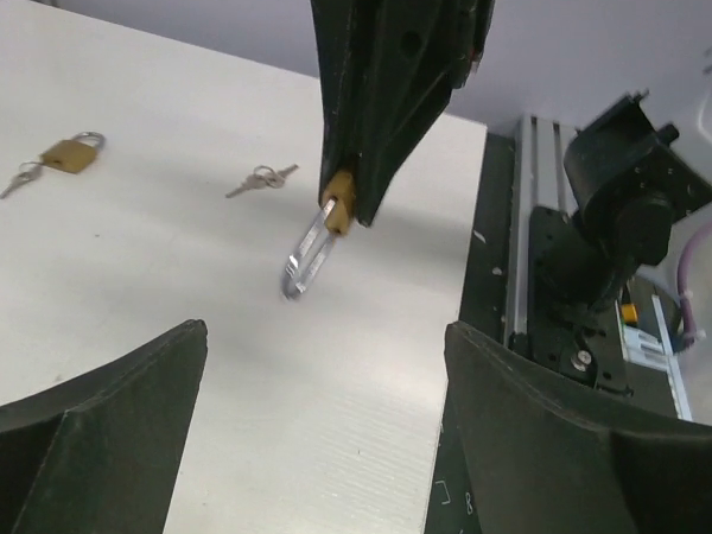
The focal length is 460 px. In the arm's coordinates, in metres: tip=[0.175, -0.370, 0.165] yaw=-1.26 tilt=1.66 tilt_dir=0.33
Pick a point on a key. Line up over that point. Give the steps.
Key: pixel (30, 172)
Spot straight below the gripper: (287, 499)
Gap right in the image ~ -0.250 m
Gap up in the image ~ 0.260 m
Image right, in the arm's axes = (cos(yaw), sin(yaw)) = (cos(-1.26), sin(-1.26)) = (0.306, -0.952)
Image up, in the arm's axes = (-sin(yaw), cos(yaw)) = (0.952, 0.306)
Move = gap right * image right + gap up * image up = -0.250 * (0.306, -0.952) + 0.260 * (0.952, 0.306) = (0.171, 0.318) m
New position = tip + move = (0.175, -0.370) + (0.171, 0.318) = (0.346, -0.052) m
Distance to move = sqrt(0.171**2 + 0.318**2) = 0.361 m
Lined up to begin with (within 0.02 m)? 0.361 >= 0.02, so no
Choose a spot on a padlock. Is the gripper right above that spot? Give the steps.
Padlock: pixel (75, 153)
Spot straight below the gripper: (287, 499)
Gap right in the image ~ -0.218 m
Gap up in the image ~ 0.283 m
Image right, in the arm's axes = (cos(yaw), sin(yaw)) = (cos(-1.26), sin(-1.26)) = (0.306, -0.952)
Image up, in the arm's axes = (-sin(yaw), cos(yaw)) = (0.952, 0.306)
Move = gap right * image right + gap up * image up = -0.218 * (0.306, -0.952) + 0.283 * (0.952, 0.306) = (0.203, 0.294) m
New position = tip + move = (0.175, -0.370) + (0.203, 0.294) = (0.378, -0.076) m
Distance to move = sqrt(0.203**2 + 0.294**2) = 0.357 m
Lined up (within 0.02 m)? 0.357 >= 0.02, so no
